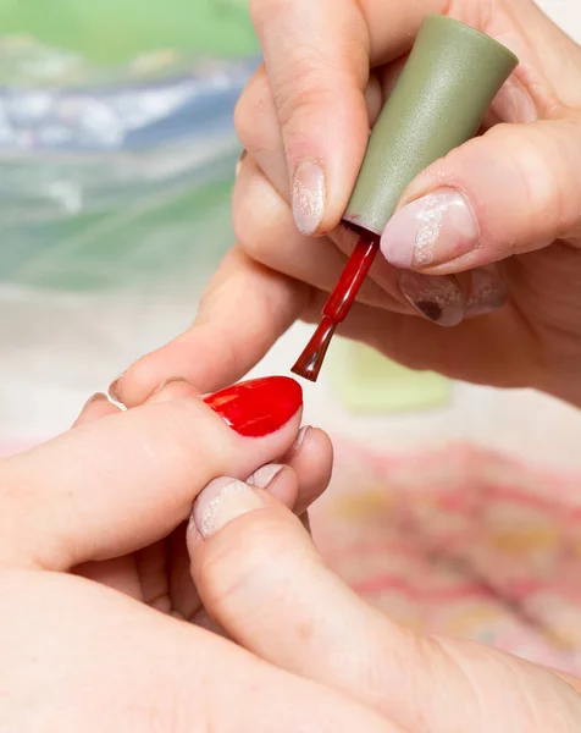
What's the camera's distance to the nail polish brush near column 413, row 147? Approximately 8.9 inches.
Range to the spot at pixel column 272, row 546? About 7.9 inches from the camera.
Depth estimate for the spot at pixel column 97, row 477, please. Looks like 8.1 inches.
